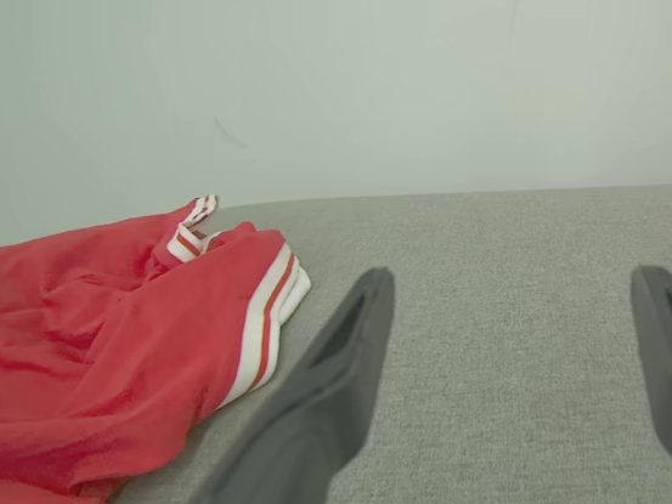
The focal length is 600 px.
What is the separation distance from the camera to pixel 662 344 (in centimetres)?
8.2

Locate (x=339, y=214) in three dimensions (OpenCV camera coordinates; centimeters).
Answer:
(0.4, -3.0, 49.6)

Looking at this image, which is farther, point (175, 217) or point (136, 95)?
point (136, 95)

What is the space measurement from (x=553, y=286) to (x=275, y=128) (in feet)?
1.439

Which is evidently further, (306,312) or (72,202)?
(72,202)

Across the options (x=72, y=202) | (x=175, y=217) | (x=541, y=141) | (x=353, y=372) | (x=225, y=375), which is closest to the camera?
(x=353, y=372)

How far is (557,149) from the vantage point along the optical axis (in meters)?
0.620

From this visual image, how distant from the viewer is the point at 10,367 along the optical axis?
1.062 feet

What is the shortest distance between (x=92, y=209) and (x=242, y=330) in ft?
1.743

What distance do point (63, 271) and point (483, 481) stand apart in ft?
0.894

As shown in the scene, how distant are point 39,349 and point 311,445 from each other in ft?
0.942

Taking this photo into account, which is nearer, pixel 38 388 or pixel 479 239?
pixel 38 388

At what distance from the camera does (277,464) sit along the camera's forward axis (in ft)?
0.252

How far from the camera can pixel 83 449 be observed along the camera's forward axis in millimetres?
259

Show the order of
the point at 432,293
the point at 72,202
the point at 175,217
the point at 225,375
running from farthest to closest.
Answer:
the point at 72,202
the point at 175,217
the point at 432,293
the point at 225,375

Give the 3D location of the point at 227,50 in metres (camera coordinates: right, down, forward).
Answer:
(-0.107, -0.208, 0.668)

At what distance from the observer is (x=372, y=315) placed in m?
0.103

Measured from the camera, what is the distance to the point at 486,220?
0.426 metres

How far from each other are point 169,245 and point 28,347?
0.294 ft

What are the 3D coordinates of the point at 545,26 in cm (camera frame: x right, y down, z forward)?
(20.5, -22.9, 57.1)

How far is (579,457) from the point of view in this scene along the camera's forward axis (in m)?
0.227

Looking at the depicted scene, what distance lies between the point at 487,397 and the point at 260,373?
11.3cm

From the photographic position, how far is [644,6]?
0.536 m
